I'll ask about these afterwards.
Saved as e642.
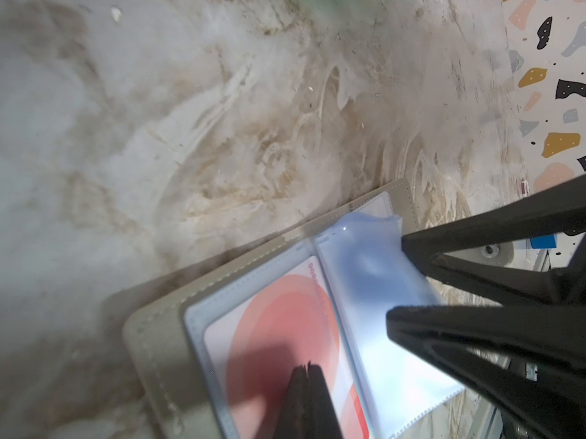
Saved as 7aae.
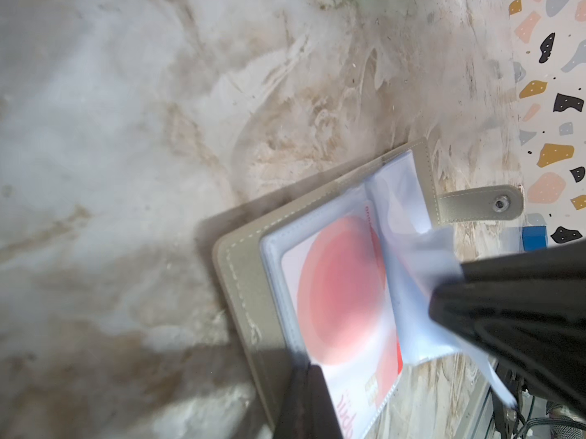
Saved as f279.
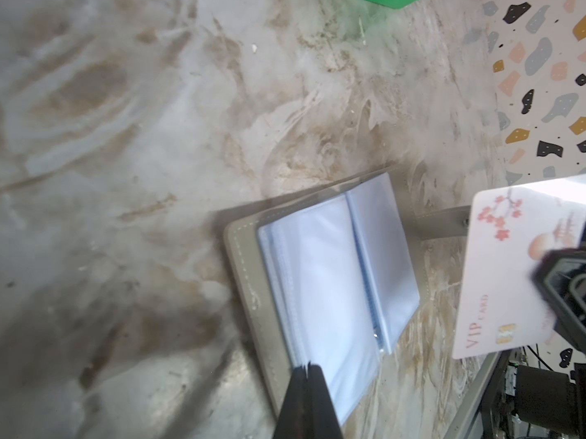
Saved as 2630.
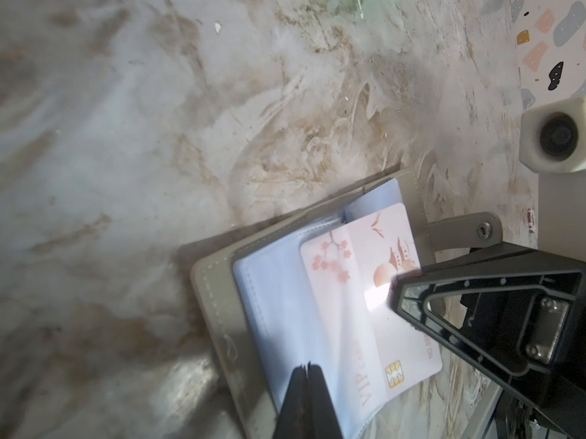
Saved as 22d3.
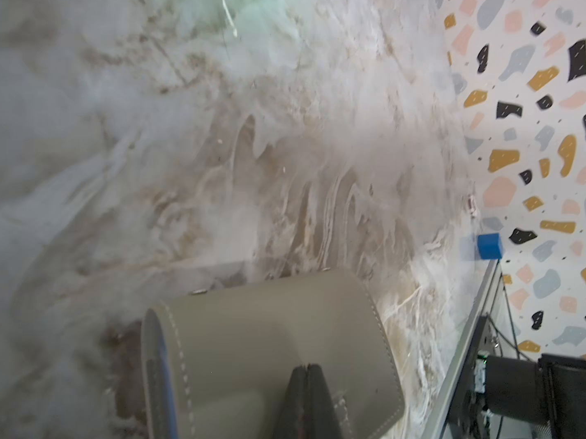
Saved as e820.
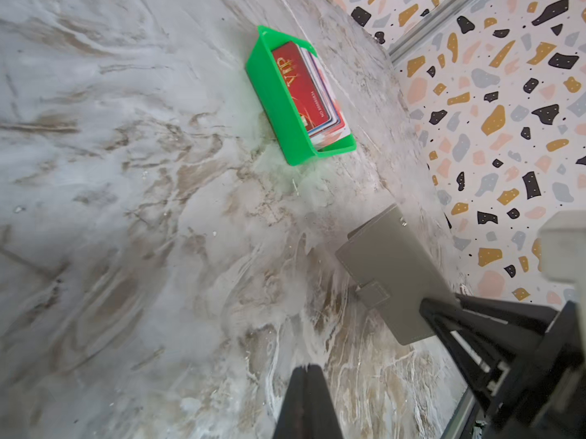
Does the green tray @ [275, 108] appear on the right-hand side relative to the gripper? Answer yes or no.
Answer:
No
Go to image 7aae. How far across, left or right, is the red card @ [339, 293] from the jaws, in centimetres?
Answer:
right 1.4
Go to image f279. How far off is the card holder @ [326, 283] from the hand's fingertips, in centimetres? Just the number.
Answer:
4.7
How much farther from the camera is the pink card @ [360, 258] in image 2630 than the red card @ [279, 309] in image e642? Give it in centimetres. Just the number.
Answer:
2.6
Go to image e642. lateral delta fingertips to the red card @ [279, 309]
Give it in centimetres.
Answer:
left 0.9
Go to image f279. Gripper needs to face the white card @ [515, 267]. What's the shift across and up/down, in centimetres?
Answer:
right 9.6, then up 1.6
